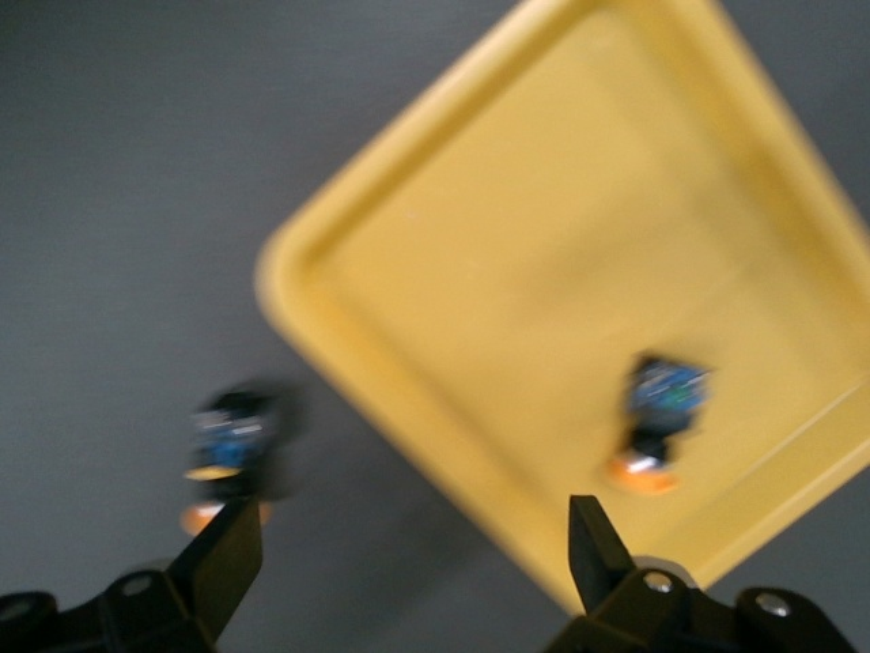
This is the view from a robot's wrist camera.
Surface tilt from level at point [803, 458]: 68°
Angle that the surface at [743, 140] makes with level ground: 74°
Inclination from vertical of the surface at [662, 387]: 73°
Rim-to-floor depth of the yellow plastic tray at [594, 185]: 2.8 cm
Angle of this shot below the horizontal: 76°
